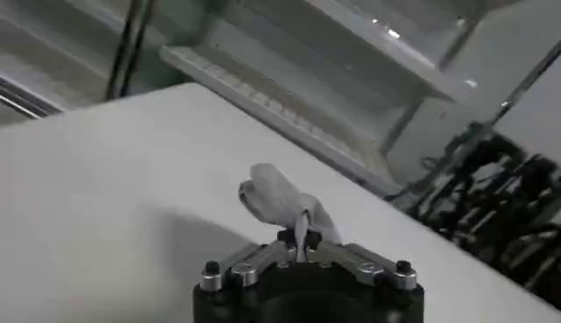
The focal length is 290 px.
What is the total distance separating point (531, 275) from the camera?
3.890ft

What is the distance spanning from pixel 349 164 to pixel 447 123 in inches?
23.96

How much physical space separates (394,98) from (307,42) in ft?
1.46

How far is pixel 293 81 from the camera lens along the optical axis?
4.165 feet

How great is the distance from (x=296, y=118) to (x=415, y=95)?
557 mm

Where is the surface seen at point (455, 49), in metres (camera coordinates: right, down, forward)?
(0.725, -0.482, 1.195)

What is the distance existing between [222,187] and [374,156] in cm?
96.0

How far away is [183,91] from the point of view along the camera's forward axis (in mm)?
529

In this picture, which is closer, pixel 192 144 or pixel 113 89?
pixel 192 144

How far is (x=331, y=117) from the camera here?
4.305 feet

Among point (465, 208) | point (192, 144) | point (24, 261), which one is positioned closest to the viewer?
point (24, 261)

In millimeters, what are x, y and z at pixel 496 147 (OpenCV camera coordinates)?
(771, -66, 1027)

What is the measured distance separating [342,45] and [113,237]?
117.5 centimetres

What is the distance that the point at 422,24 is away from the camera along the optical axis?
117.5 cm

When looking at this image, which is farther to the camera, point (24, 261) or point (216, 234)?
point (216, 234)

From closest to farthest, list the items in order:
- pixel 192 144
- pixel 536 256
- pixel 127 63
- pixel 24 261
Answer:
pixel 24 261, pixel 192 144, pixel 127 63, pixel 536 256

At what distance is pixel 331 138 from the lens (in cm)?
109.0

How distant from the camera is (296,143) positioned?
1005 millimetres

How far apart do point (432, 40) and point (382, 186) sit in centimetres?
68.3

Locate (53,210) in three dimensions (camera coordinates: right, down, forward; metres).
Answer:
(-0.175, 0.034, 0.220)

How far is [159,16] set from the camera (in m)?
0.82

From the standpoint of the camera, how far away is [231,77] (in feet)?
3.36

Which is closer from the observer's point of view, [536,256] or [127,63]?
[127,63]
